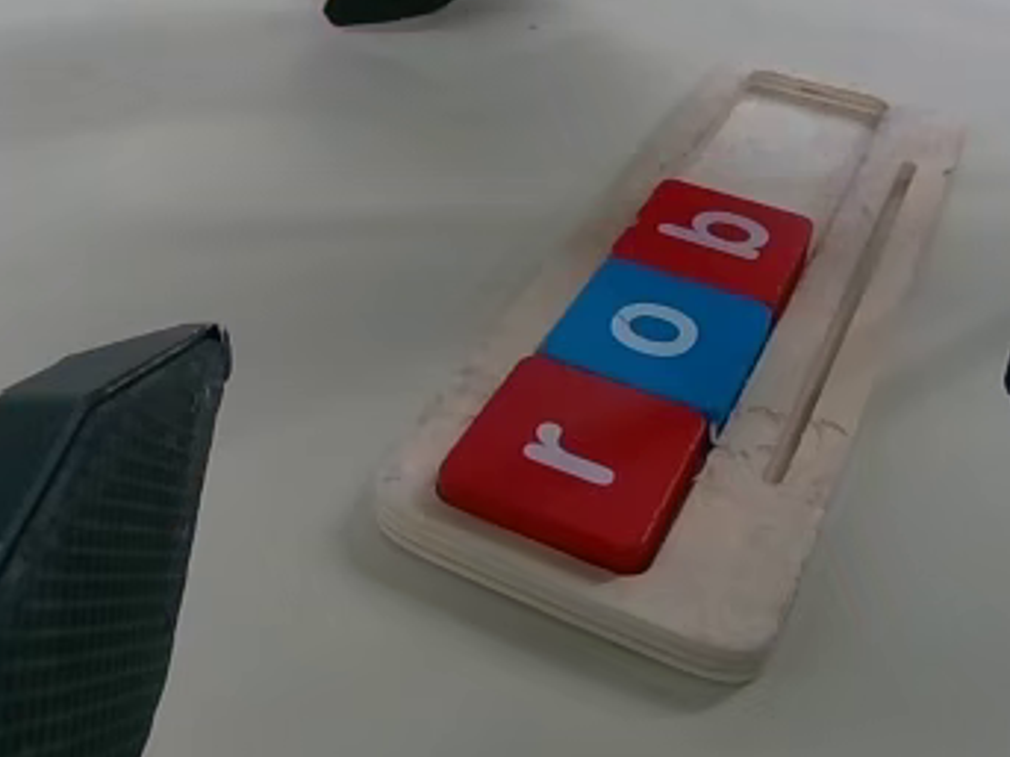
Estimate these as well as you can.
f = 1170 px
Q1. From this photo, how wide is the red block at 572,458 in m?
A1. 0.035

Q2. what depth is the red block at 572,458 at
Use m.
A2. 0.181

